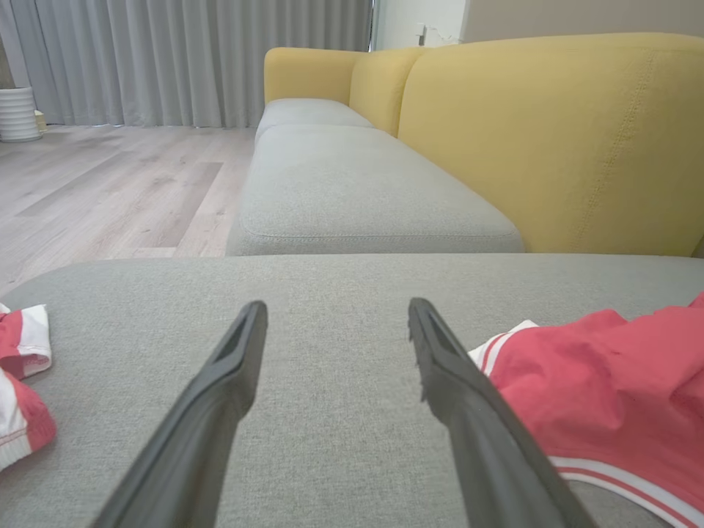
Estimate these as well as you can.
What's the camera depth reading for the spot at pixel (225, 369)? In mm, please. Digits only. 77
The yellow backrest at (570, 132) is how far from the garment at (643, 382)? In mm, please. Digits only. 599
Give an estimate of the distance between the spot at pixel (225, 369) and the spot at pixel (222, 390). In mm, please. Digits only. 5
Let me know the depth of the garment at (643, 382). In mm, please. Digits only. 196
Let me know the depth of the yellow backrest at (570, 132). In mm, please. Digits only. 660
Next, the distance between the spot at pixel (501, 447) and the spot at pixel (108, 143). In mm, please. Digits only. 3345
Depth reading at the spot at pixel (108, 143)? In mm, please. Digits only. 2651
